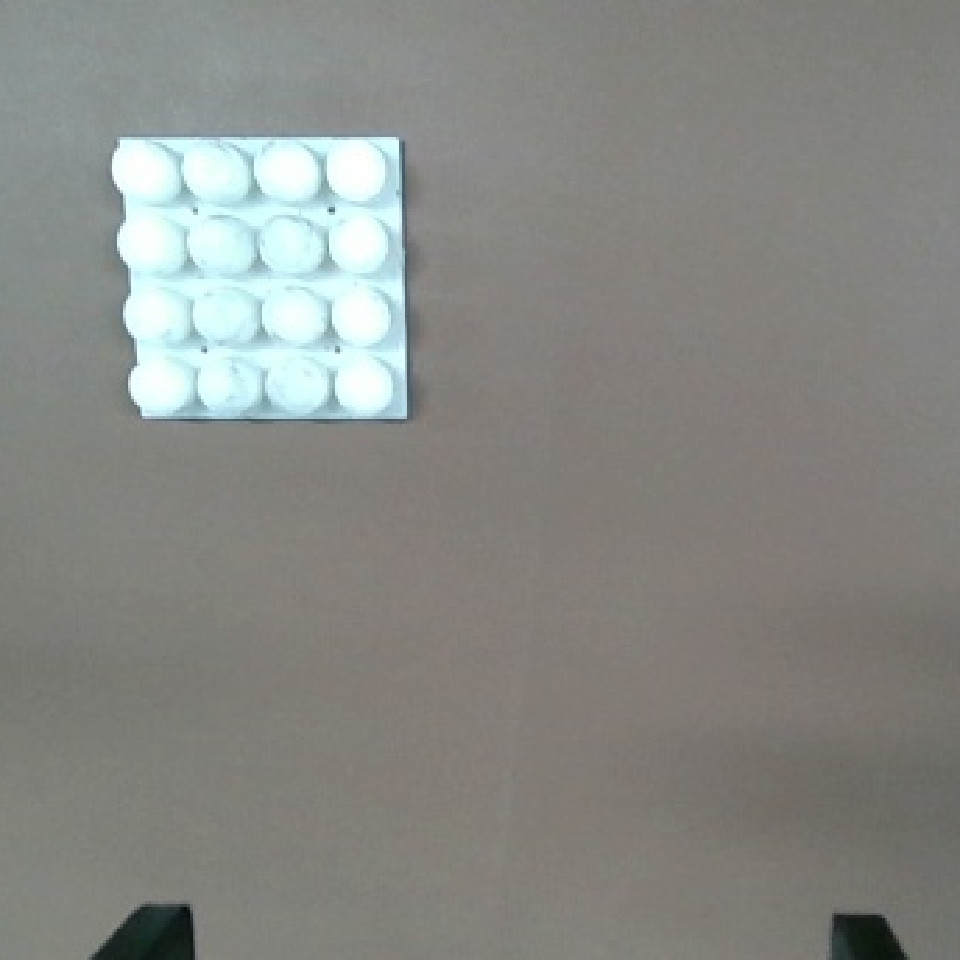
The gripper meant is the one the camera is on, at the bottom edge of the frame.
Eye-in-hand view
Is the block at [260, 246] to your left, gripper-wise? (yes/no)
Yes
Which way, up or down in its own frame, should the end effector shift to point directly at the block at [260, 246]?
It's up in the gripper's frame.
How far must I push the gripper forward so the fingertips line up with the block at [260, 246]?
Roughly 0.348 m ahead of the tips.
